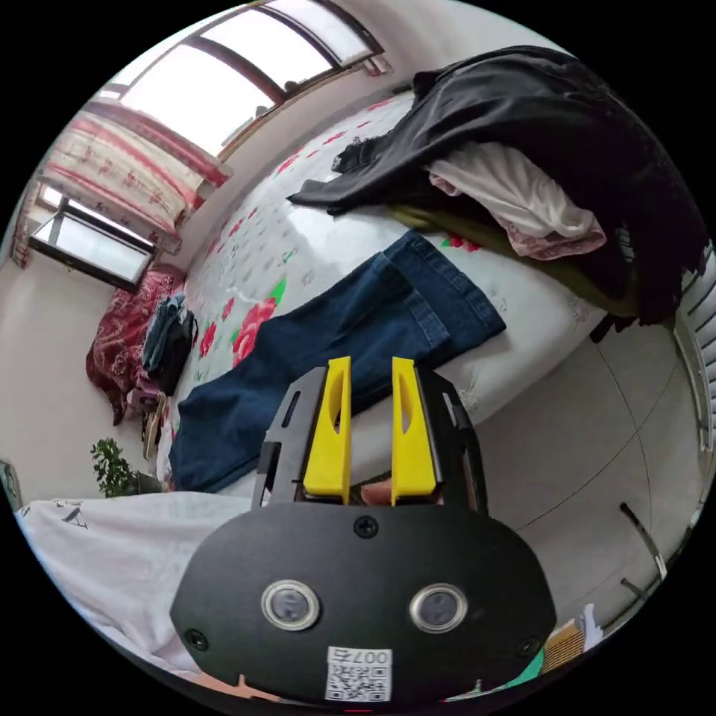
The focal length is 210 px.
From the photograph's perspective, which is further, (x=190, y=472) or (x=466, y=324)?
(x=190, y=472)

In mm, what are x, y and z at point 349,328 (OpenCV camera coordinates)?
(-9, -54, 305)

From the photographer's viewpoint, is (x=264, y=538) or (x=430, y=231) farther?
(x=430, y=231)

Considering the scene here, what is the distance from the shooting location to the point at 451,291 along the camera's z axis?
238mm

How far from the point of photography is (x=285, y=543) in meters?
0.04

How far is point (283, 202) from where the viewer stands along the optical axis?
662 mm

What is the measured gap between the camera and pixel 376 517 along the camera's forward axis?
47mm

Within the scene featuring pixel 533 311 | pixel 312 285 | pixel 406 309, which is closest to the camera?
pixel 533 311

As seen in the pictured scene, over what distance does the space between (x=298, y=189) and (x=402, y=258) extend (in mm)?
698

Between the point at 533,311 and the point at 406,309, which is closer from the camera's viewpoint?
the point at 533,311

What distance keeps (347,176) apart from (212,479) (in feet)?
2.79

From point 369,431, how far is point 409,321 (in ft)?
0.48

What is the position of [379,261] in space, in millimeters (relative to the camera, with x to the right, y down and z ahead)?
(36, -155, 290)

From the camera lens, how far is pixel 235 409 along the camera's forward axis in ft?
1.28

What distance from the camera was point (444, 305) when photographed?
0.784 feet

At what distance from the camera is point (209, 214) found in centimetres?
121.9

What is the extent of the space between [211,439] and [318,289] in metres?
0.44

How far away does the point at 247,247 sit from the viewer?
70.9 cm

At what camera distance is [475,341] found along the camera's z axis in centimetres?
21.2

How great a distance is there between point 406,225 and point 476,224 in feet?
0.42

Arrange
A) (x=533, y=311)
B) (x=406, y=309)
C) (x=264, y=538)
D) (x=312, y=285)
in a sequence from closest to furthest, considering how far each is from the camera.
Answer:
(x=264, y=538)
(x=533, y=311)
(x=406, y=309)
(x=312, y=285)

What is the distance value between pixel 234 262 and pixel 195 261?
1272 mm

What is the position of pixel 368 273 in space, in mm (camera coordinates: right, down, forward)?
(20, -139, 298)
